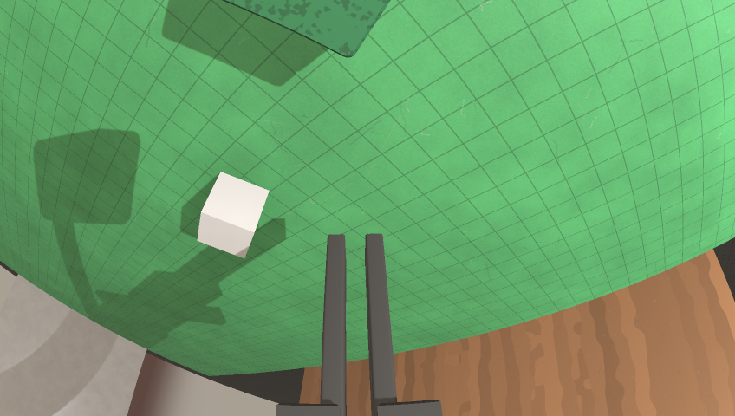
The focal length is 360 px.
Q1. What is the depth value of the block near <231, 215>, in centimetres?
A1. roughly 17.4 cm

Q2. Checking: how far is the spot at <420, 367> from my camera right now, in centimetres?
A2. roughly 63.3 cm

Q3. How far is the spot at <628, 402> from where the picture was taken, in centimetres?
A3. roughly 35.1 cm

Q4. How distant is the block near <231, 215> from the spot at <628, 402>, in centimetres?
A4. roughly 53.1 cm

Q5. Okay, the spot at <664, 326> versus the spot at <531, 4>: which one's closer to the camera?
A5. the spot at <531, 4>

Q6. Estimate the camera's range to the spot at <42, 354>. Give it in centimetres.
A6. roughly 111.7 cm

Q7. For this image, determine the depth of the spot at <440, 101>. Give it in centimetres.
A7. roughly 14.3 cm

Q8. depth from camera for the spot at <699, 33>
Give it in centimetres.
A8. roughly 9.4 cm

